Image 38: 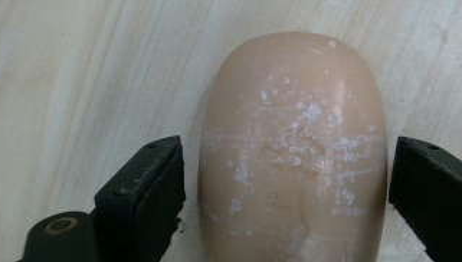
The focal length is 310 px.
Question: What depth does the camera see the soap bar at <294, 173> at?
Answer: 0.086 m

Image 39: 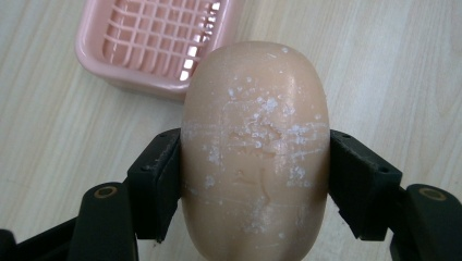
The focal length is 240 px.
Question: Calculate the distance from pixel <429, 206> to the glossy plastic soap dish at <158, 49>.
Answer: 0.145 m

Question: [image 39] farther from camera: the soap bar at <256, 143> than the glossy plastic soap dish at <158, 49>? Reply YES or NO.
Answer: NO

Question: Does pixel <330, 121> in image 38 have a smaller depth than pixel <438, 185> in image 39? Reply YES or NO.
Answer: YES

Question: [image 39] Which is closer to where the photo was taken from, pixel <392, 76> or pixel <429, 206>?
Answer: Pixel <429, 206>

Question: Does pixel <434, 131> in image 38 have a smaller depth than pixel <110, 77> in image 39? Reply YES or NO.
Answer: YES

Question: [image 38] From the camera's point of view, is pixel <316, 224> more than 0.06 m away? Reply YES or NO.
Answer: YES

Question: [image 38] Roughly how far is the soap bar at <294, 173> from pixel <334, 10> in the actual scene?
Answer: 0.064 m

